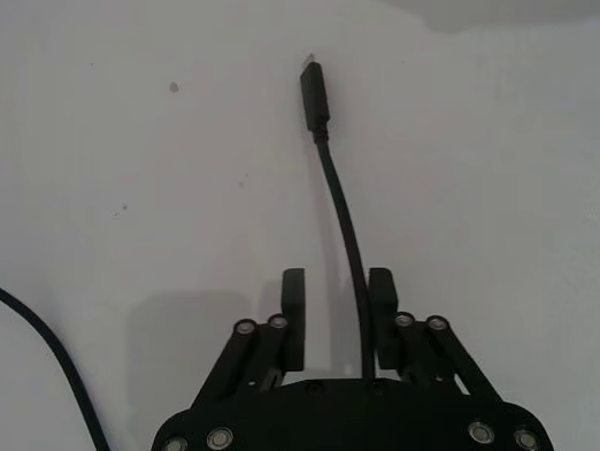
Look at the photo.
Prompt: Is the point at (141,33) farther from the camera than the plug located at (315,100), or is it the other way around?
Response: point at (141,33)

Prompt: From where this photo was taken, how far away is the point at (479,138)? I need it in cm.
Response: 17.9

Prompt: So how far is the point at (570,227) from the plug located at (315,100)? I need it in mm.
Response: 111

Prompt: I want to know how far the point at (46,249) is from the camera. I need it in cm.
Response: 20.9

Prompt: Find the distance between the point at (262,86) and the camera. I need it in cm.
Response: 20.6

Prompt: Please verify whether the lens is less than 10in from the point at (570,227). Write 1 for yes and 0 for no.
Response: 1

